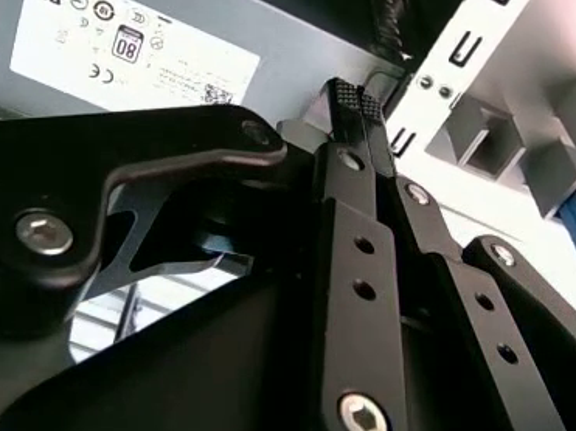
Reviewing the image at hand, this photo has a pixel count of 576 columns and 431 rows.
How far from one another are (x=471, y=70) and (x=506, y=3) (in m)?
0.02

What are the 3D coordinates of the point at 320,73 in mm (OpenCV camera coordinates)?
(11, -48, 205)

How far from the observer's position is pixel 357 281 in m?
0.09

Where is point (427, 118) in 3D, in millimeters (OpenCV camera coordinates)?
(45, -32, 196)

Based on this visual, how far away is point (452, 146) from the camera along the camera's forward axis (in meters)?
0.37

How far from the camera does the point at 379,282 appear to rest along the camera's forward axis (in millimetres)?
89

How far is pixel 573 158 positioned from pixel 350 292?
336 millimetres

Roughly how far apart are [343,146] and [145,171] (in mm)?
49

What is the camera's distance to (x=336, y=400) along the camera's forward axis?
0.216 ft

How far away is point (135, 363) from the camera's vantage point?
7.0 centimetres

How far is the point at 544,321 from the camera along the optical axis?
0.11 meters

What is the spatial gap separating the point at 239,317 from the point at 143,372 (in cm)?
1.7

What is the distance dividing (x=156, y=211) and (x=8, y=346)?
3.3cm

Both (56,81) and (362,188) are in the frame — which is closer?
(362,188)

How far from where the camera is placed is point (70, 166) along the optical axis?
3.34 inches

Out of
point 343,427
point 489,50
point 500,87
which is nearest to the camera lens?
point 343,427

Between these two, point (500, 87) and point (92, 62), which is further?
point (500, 87)

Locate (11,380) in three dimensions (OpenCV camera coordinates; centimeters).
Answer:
(-3.0, 1.8, 7.0)

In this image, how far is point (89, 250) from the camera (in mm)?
75

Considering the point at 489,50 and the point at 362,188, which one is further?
the point at 489,50

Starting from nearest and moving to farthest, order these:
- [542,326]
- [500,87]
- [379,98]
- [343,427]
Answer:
[343,427] → [542,326] → [379,98] → [500,87]

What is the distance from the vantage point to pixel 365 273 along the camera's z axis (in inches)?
3.51
